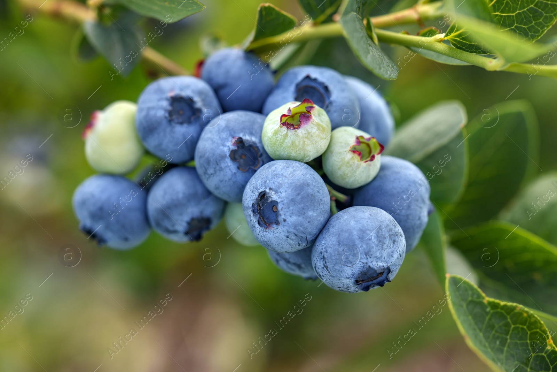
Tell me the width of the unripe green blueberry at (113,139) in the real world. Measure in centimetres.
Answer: 1.3 cm
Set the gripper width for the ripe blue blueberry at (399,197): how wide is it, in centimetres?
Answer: 1.6 cm
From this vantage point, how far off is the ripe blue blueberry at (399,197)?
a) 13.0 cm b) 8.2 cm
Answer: b
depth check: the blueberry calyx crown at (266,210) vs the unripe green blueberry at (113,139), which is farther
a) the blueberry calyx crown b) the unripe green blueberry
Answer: b
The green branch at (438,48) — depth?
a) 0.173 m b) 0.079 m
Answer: b
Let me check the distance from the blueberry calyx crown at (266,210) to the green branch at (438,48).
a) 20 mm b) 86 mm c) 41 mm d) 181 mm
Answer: c
